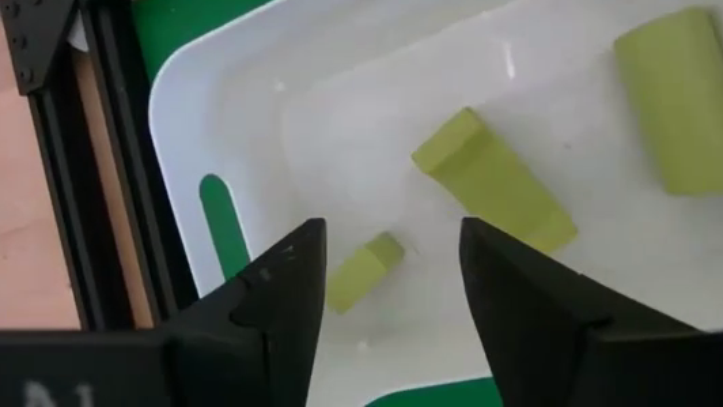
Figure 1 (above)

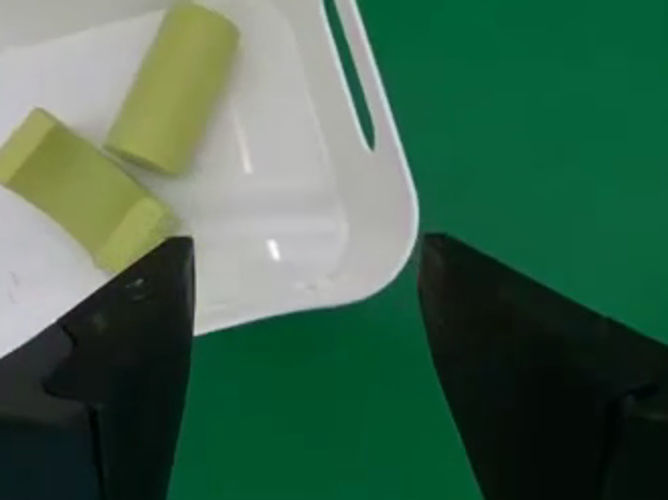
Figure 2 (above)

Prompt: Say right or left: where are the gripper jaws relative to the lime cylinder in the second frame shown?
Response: Right

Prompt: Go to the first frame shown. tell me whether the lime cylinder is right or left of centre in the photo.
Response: Right

